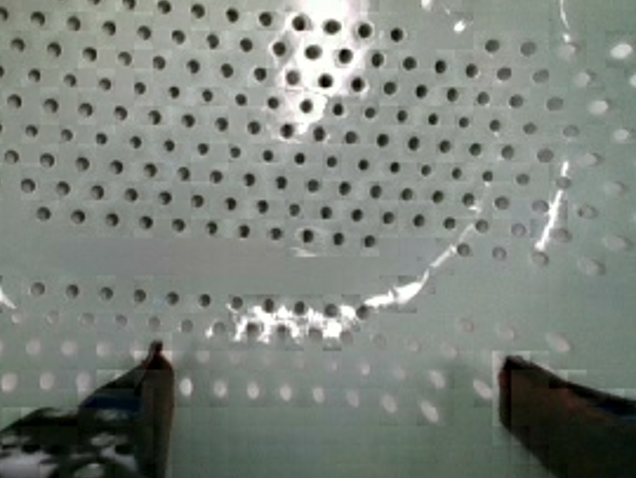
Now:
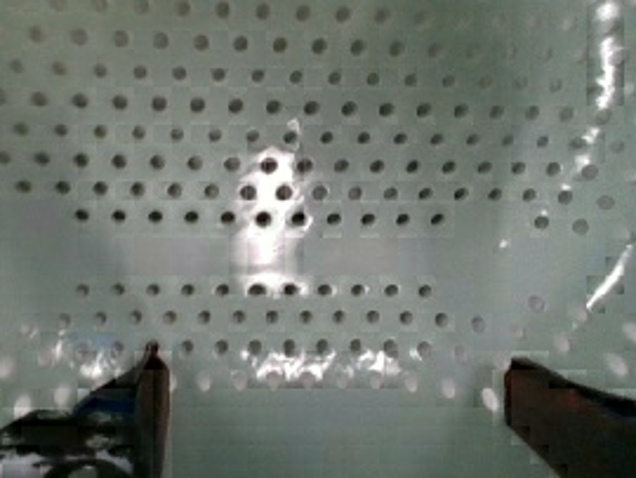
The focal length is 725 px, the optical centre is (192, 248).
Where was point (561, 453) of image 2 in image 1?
on the gripper
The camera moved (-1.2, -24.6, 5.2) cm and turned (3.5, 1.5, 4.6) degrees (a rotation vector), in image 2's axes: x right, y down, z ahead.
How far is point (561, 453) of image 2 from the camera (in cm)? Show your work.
In image 1: it moves with the camera, so can't triangulate
Depth ≈ 14.8 cm
